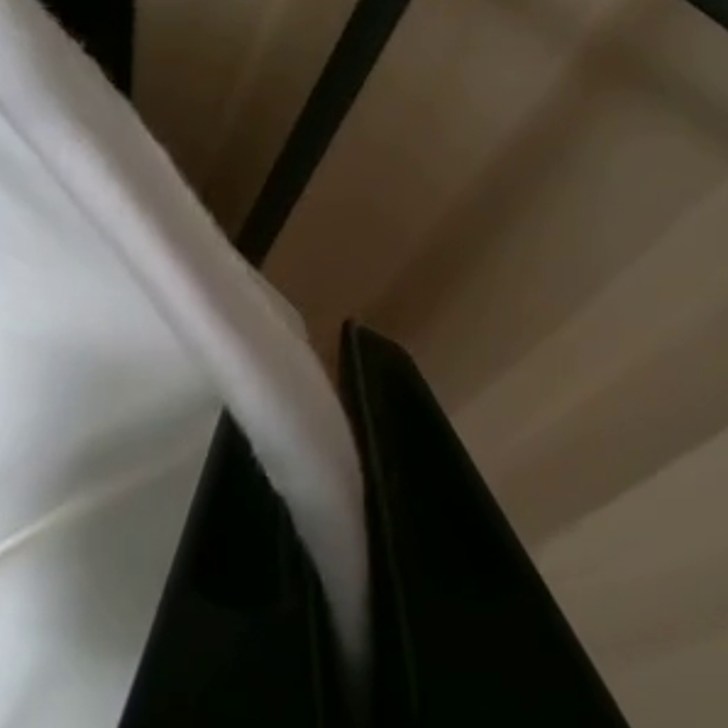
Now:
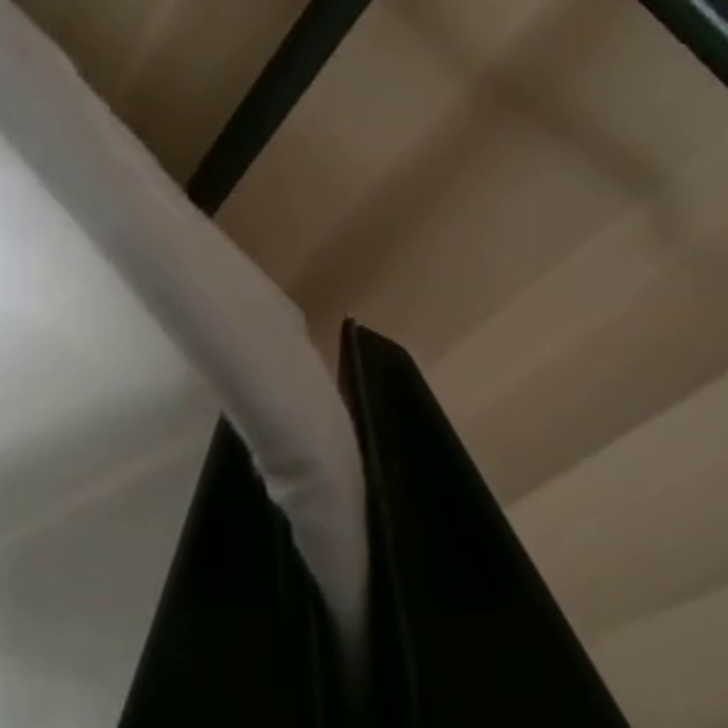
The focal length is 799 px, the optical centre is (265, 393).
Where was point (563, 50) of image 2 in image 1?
[659, 13]
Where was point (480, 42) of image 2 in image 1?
[572, 14]
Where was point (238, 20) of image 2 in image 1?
[338, 15]
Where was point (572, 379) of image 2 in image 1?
[696, 355]
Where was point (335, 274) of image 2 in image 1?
[446, 254]
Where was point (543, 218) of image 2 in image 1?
[651, 188]
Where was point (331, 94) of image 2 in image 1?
[428, 78]
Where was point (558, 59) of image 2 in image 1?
[655, 23]
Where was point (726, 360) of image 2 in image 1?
out of view
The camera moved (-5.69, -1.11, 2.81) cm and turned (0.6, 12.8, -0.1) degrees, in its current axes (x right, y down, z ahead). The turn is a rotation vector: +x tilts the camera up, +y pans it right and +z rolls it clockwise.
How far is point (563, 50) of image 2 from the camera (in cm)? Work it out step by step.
In image 1: (659, 13)
Lens distortion: small
Without the rotation = (659, 13) rotated by (-0.6, -12.8, 0.1) degrees = (455, 53)
Disparity in x = 455 − 563 = -108 px
Pixels from centre = 455 − 265 = 190 px
Depth = (focal length × move right − pixels from centre × move ahead) / disparity = (799 × (-5.69) − 190 × 2.81) / (-108) = (-4546.31 − 533.9) / (-108) = -5080.21 / (-108) = 47.0 cm
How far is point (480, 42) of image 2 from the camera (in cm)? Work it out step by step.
In image 1: (572, 14)
Lens distortion: small
Without the rotation = (572, 14) rotated by (-0.6, -12.8, 0.1) degrees = (380, 46)
Disparity in x = 380 − 480 = -100 px
Pixels from centre = 380 − 265 = 115 px
Depth = (focal length × move right − pixels from centre × move ahead) / disparity = (799 × (-5.69) − 115 × 2.81) / (-100) = (-4546.31 − 323.15) / (-100) = -4869.46 / (-100) = 48.7 cm
